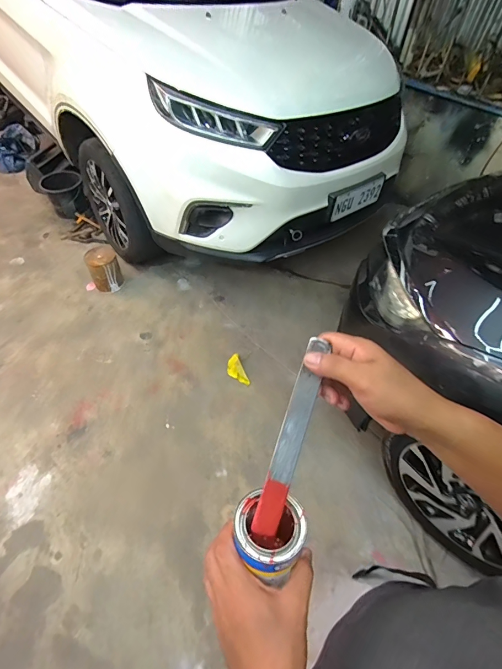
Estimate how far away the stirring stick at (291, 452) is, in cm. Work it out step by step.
Edges: (320, 337), (260, 540)
True span ≈ 21.0 cm
Span in the image = √((320 - 260)² + (540 - 337)²) = 212 px
Focal length ≈ 360 px
Distance from the camera = focal length × true span / span in the image = 360 × 21.0 / 212 = 35.7 cm
